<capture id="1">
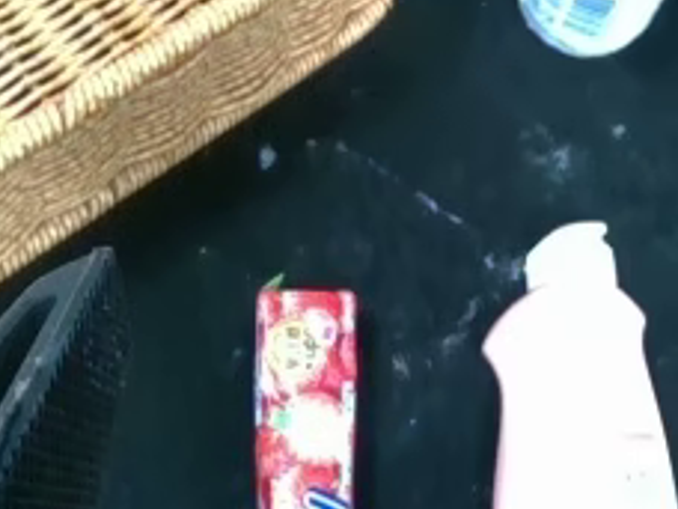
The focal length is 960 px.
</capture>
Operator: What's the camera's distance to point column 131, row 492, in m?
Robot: roughly 0.285 m
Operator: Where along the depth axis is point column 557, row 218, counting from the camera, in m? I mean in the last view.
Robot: roughly 0.329 m
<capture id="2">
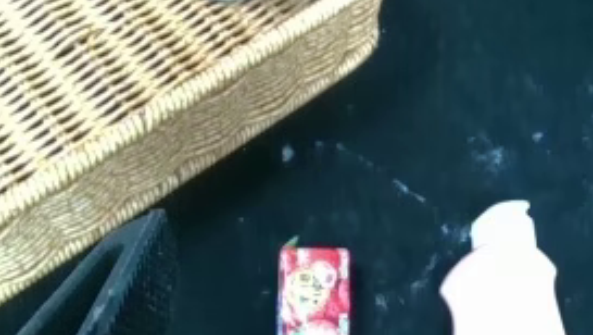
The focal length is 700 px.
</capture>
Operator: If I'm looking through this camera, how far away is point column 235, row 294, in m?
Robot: roughly 0.307 m
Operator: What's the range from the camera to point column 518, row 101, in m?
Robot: roughly 0.355 m
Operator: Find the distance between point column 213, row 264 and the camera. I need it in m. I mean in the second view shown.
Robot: roughly 0.312 m
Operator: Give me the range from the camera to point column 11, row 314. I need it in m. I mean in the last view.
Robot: roughly 0.300 m
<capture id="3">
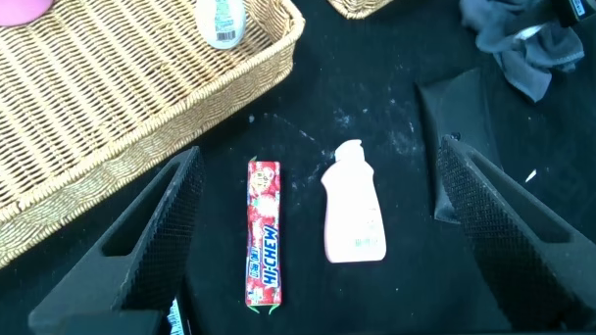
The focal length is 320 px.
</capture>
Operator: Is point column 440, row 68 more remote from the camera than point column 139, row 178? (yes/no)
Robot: yes
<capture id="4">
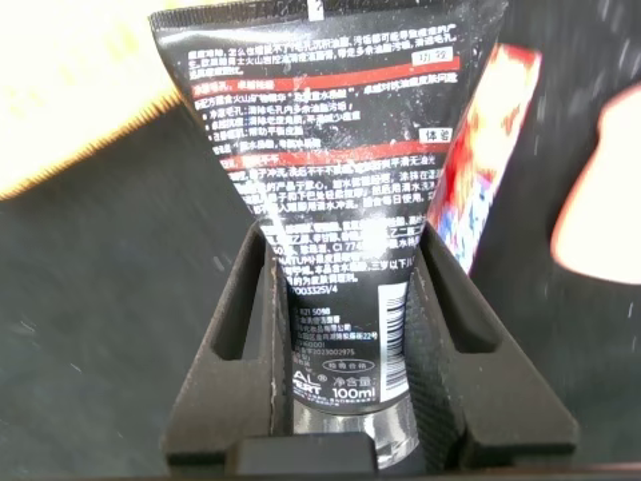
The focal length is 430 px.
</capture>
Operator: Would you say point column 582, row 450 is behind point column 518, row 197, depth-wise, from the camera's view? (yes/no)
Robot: yes
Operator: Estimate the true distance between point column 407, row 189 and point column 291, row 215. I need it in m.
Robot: roughly 0.025 m
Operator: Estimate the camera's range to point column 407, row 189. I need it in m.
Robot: roughly 0.091 m
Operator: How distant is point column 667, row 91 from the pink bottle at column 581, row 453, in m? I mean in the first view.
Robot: roughly 0.151 m
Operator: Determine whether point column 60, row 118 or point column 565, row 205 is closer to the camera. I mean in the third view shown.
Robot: point column 60, row 118
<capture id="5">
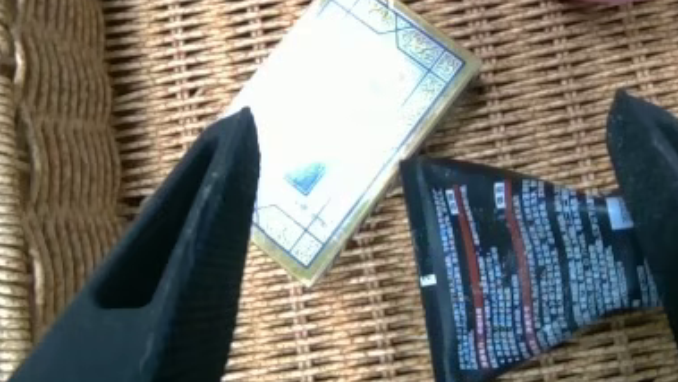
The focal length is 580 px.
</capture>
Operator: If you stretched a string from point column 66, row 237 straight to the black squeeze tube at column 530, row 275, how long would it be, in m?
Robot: roughly 0.148 m
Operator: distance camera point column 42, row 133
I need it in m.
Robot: roughly 0.188 m
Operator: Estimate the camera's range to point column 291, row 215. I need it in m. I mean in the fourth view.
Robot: roughly 0.093 m
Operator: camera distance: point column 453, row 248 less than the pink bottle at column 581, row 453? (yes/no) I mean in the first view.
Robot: no
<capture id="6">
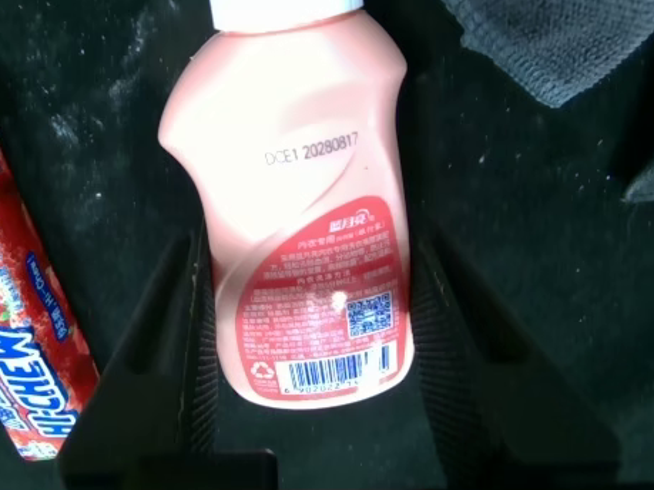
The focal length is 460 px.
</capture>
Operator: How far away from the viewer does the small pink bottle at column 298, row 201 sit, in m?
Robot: roughly 0.091 m
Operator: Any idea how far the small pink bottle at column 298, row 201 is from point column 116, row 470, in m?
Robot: roughly 0.055 m
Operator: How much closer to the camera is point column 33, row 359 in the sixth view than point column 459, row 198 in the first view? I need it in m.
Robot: 0.212 m
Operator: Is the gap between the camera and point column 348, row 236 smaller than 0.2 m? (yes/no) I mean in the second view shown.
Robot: no
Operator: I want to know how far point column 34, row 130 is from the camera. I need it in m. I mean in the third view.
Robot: roughly 0.283 m
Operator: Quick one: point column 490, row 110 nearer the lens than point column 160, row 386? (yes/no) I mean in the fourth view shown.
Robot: yes
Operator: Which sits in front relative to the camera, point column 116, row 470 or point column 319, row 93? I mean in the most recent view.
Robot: point column 116, row 470
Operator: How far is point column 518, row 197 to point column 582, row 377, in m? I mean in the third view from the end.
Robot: roughly 0.131 m
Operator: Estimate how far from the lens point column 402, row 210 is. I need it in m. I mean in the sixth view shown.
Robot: roughly 0.103 m
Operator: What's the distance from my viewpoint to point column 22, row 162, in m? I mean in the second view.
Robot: roughly 0.323 m
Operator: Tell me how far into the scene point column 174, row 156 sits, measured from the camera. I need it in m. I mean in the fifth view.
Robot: roughly 0.230 m
